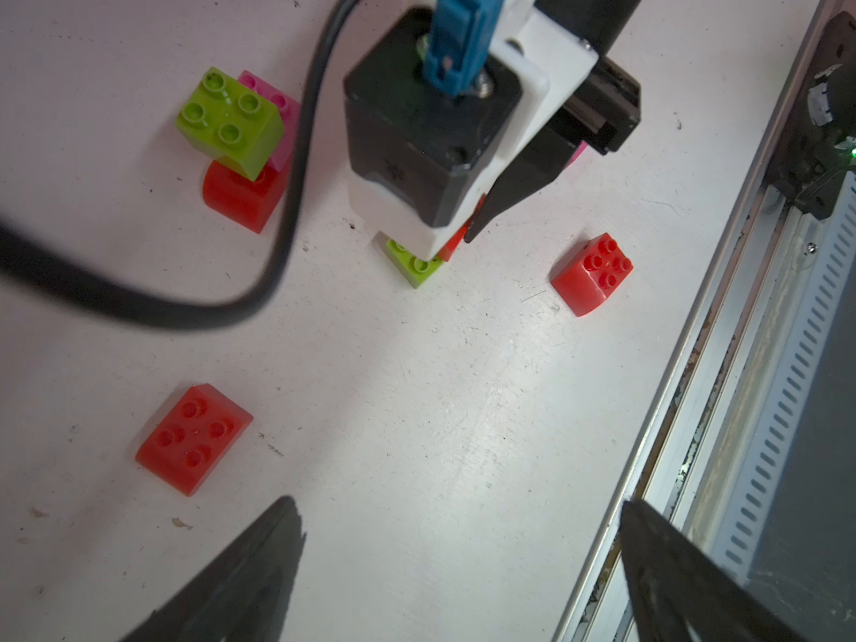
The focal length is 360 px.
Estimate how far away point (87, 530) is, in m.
0.182
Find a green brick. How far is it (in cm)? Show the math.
Pixel: (231, 123)
Edges: (210, 156), (252, 91)
Span in pixels = √((252 - 210)² + (156 - 91)²) = 77 px
Physical span ≈ 3.4 cm
Distance = focal length × physical span / span in pixels = 360 × 3.4 / 77 = 15.9 cm
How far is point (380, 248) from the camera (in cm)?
23.0
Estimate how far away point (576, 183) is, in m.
0.270
